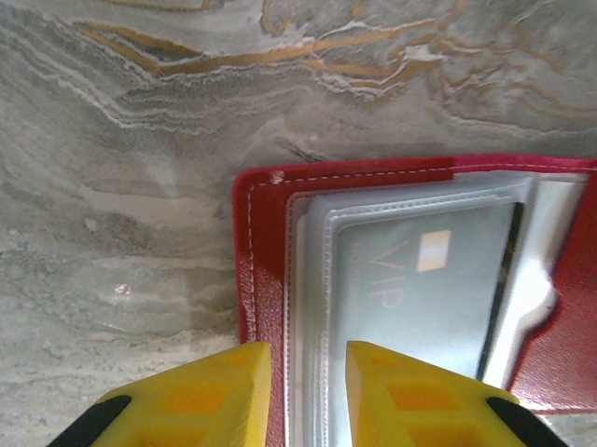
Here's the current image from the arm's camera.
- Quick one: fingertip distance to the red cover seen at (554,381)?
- 10.3 cm
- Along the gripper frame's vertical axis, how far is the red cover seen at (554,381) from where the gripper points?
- 3.9 cm down
